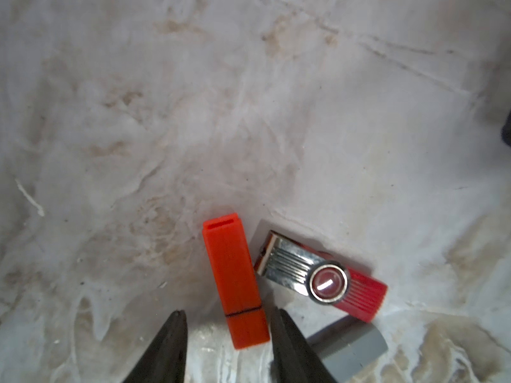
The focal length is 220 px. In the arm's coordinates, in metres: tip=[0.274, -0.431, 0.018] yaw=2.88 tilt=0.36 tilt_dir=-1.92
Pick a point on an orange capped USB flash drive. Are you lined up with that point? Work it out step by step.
Orange capped USB flash drive: pixel (234, 281)
Spot straight below the gripper: (231, 318)
Gap right in the image ≈ 0.001 m
Gap up in the image ≈ 0.019 m
Image right, in the arm's axes = (cos(yaw), sin(yaw)) = (cos(2.88), sin(2.88)) = (-0.966, 0.259)
Image up, in the arm's axes = (-sin(yaw), cos(yaw)) = (-0.259, -0.966)
Move = gap right × image right + gap up × image up = 0.001 × (-0.966, 0.259) + 0.019 × (-0.259, -0.966) = (-0.006, -0.018) m
New position = tip + move = (0.274, -0.431) + (-0.006, -0.018) = (0.268, -0.449) m
Length of the move = √((-0.006)² + (-0.018)²) = 0.019 m
Lined up (within 0.02 m)? 0.019 < 0.02, so yes
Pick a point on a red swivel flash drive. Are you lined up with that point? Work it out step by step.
Red swivel flash drive: pixel (319, 278)
Spot straight below the gripper: (231, 318)
Gap right in the image ≈ 0.035 m
Gap up in the image ≈ 0.020 m
Image right, in the arm's axes = (cos(yaw), sin(yaw)) = (cos(2.88), sin(2.88)) = (-0.966, 0.259)
Image up, in the arm's axes = (-sin(yaw), cos(yaw)) = (-0.259, -0.966)
Move = gap right × image right + gap up × image up = 0.035 × (-0.966, 0.259) + 0.020 × (-0.259, -0.966) = (-0.039, -0.010) m
New position = tip + move = (0.274, -0.431) + (-0.039, -0.010) = (0.235, -0.441) m
Length of the move = √((-0.039)² + (-0.010)²) = 0.040 m
Lined up (within 0.02 m)? 0.040 ≥ 0.02, so no
